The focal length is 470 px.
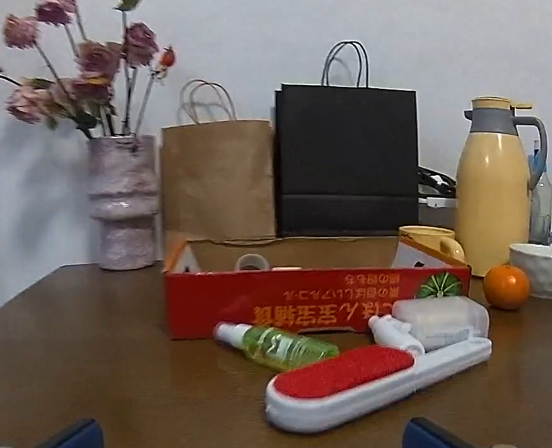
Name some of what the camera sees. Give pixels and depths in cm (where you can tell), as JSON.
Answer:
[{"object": "white bowl", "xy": [544, 269], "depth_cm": 60.6}, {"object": "small white bottle", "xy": [390, 330], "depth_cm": 42.0}, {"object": "clear plastic box", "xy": [440, 317]}, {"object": "red cardboard box", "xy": [314, 298], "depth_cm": 47.1}]

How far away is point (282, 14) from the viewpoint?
0.902 m

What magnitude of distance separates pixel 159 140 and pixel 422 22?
0.611m

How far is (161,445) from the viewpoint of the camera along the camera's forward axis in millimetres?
276

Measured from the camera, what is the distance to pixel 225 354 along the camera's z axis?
430mm

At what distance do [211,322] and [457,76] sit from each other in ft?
2.621

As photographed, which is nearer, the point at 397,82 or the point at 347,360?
the point at 347,360

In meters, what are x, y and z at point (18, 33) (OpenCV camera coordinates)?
(-0.428, -0.346, 0.675)

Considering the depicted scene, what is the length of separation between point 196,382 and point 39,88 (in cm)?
58.7

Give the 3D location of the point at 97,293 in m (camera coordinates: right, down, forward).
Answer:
(-0.261, 0.097, 0.652)

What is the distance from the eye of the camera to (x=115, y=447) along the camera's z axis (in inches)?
10.62

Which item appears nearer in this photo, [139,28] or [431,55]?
[139,28]

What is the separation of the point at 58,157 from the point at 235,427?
77.7cm

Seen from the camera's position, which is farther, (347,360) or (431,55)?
(431,55)

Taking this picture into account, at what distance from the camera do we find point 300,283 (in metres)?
0.467

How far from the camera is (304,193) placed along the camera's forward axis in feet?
2.733

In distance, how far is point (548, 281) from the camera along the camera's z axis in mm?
608

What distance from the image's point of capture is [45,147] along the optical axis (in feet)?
2.905
